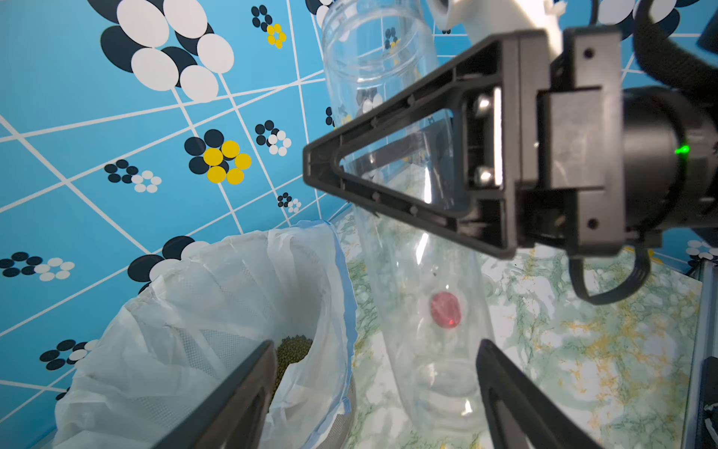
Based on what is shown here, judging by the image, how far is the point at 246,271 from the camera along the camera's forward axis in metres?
0.366

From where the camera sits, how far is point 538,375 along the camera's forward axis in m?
0.412

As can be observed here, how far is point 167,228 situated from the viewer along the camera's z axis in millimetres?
486

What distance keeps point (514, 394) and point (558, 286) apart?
1.871ft

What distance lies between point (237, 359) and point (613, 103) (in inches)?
19.93

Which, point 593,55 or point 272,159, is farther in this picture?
point 272,159

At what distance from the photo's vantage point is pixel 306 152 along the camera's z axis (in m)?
0.100

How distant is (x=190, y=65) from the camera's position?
0.418 meters

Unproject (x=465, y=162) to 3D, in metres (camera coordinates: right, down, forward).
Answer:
(0.032, -0.015, 0.085)

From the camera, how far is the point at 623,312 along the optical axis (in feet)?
1.515

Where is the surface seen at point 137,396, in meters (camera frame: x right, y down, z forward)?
(-0.238, 0.177, 0.255)

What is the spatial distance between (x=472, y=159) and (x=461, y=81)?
0.023m

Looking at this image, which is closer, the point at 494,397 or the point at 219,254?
the point at 494,397

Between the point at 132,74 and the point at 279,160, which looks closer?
the point at 132,74

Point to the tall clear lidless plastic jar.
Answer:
(404, 280)

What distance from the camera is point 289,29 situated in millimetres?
500

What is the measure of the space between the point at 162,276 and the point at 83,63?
0.297m

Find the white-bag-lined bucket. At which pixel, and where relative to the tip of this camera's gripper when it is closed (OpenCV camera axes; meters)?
[232,272], offset (-0.196, 0.031, 0.259)

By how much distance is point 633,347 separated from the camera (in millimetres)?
422
